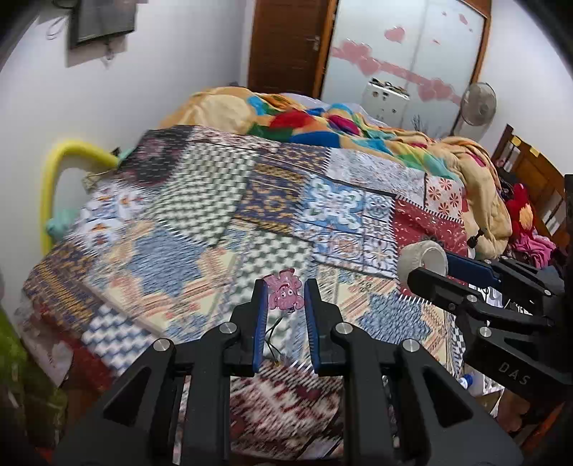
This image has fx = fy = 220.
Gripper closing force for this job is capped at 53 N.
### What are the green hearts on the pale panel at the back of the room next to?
The hearts on that panel are pink, not green, and they are next to a pink band.

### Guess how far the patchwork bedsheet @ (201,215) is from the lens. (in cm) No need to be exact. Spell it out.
Forty-one centimetres.

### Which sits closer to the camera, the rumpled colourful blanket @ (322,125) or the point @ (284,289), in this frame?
The point @ (284,289).

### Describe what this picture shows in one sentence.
A black gripper is held over a bed with a patchwork-patterned cover in a bedroom, with a small pink item between its fingers and a rumpled blanket at the far side.

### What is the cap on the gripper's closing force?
53 N

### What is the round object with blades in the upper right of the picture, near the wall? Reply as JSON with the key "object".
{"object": "fan"}

